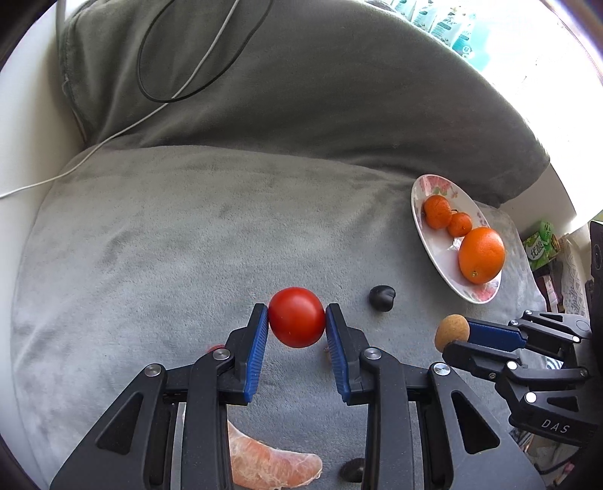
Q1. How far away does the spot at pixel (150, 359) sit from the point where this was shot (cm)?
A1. about 13.1 centimetres

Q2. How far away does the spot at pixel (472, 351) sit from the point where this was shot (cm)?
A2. about 9.8 centimetres

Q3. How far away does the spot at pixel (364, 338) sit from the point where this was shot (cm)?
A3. about 9.0 centimetres

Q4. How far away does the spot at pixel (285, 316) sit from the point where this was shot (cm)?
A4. about 11.0 centimetres

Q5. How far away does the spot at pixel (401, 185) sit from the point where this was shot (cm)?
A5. about 27.4 centimetres

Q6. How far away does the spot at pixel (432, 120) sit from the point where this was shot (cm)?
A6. about 22.8 centimetres

